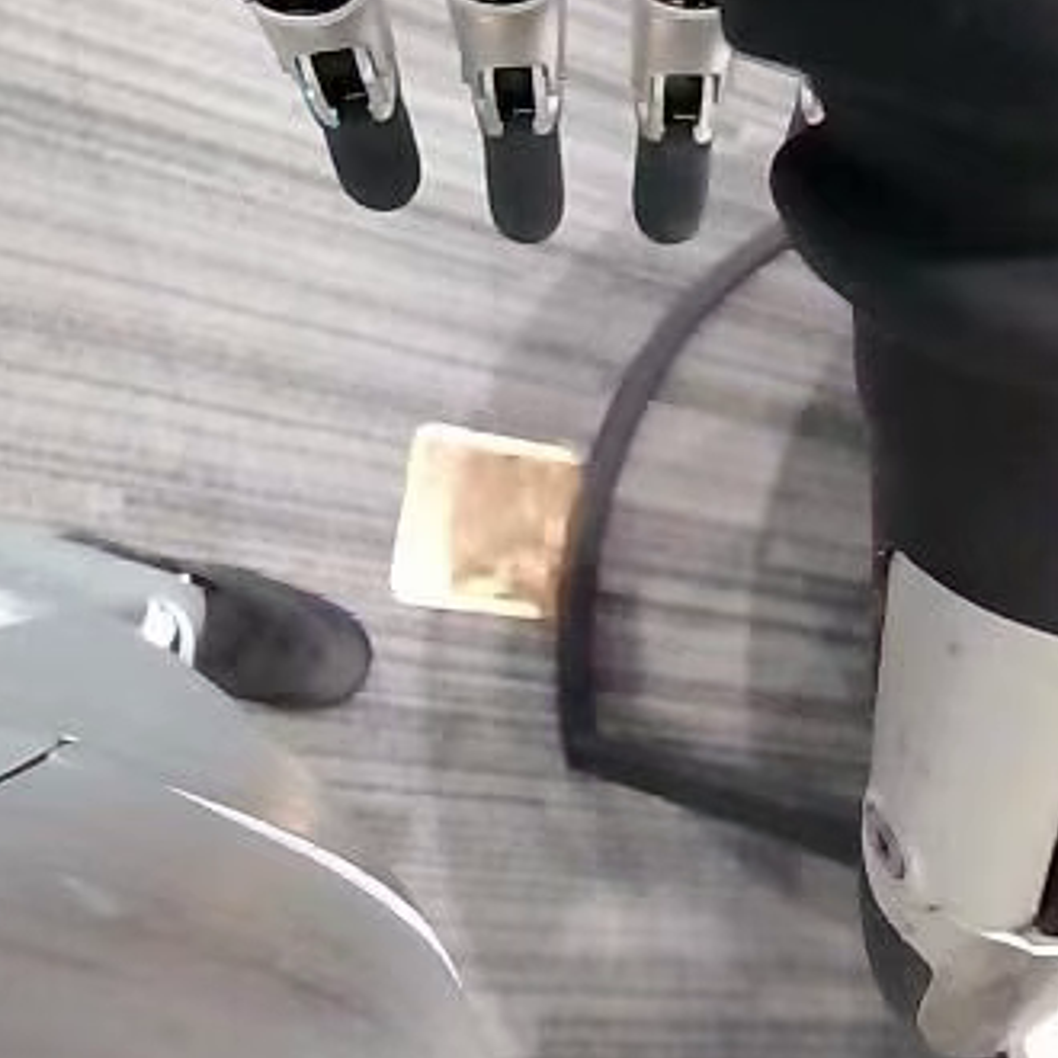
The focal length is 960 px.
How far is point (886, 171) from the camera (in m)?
0.061
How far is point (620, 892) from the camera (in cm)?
52.7
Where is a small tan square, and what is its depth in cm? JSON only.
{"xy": [485, 498], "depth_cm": 54.9}
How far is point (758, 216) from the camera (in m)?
0.637
